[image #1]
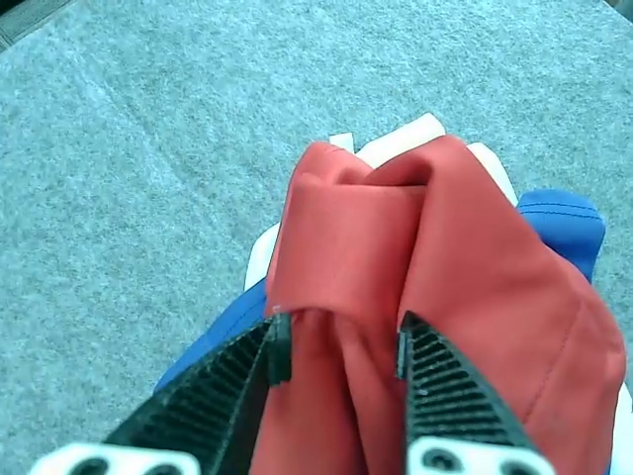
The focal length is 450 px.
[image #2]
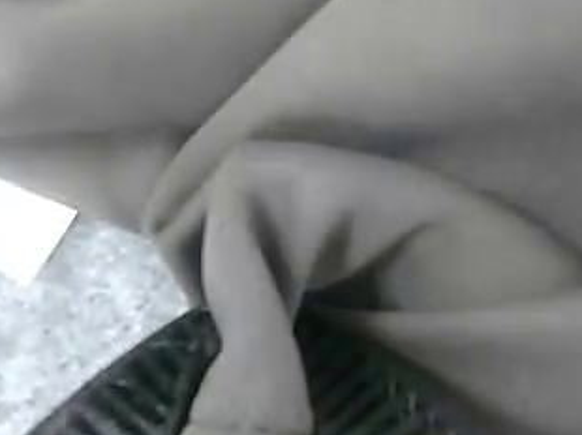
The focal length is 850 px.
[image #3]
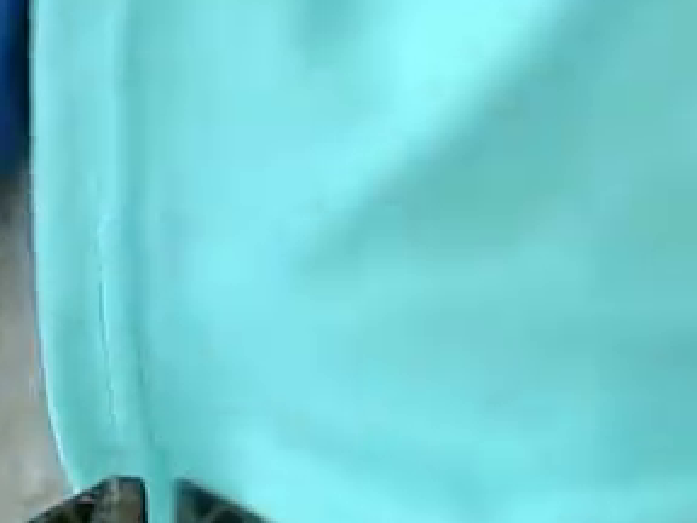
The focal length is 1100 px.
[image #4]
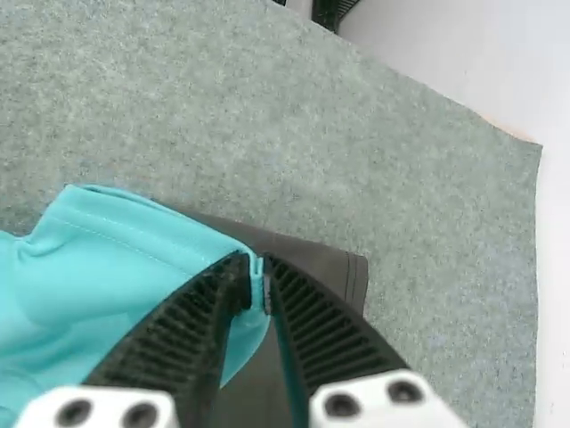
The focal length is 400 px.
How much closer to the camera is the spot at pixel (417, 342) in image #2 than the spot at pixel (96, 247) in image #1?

10.6 centimetres

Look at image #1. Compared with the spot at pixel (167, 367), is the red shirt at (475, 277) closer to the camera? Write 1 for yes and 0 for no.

1

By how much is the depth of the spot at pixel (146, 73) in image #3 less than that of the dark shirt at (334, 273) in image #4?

11.9 centimetres

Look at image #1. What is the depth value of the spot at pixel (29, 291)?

24.0 centimetres

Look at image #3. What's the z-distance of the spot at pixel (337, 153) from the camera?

20.3 centimetres

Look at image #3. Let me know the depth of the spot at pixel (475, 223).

20.8 centimetres

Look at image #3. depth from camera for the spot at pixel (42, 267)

18.9 centimetres

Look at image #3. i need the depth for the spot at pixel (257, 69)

19.9 centimetres

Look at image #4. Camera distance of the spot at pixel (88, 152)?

27.4 centimetres

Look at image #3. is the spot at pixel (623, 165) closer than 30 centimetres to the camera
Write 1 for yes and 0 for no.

1

